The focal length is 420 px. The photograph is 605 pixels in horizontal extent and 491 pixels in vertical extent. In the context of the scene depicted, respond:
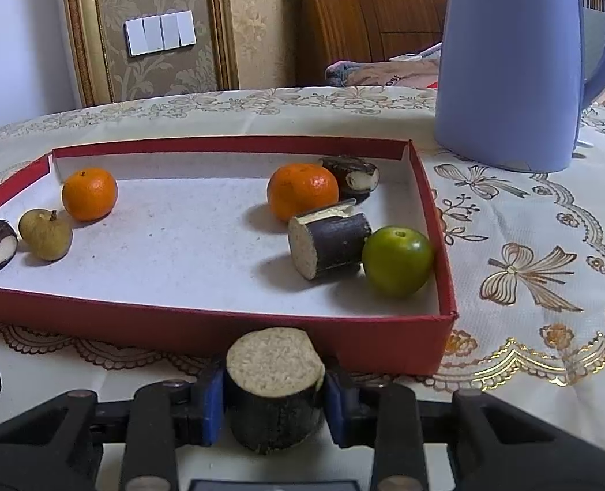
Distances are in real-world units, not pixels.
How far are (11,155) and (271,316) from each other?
51.2 centimetres

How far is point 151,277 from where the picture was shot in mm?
229

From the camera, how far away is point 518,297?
204 mm

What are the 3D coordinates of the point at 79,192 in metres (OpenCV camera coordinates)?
(-0.156, -0.038, 0.273)

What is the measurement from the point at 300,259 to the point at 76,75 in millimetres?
858

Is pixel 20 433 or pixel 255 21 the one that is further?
pixel 255 21

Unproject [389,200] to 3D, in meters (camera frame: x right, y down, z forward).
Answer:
(0.060, -0.031, 0.291)

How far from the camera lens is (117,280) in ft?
0.747

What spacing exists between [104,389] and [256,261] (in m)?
0.108

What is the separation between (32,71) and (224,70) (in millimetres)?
491

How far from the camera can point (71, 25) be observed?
0.748 m

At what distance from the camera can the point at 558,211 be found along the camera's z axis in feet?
0.912

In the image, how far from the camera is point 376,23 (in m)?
1.219

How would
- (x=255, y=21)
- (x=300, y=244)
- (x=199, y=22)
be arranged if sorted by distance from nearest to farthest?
(x=300, y=244)
(x=199, y=22)
(x=255, y=21)

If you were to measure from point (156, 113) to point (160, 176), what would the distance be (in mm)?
259

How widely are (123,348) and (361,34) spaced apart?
4.074 feet

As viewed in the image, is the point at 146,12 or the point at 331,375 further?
the point at 146,12

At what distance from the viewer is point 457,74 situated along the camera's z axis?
1.163 feet

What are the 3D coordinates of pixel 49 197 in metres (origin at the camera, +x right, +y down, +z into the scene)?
(-0.221, -0.044, 0.329)

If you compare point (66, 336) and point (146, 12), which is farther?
point (146, 12)

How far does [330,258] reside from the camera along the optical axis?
206 mm

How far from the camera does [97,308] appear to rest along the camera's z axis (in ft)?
0.538

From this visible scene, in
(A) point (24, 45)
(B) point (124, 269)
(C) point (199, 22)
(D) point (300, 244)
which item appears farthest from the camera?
(C) point (199, 22)
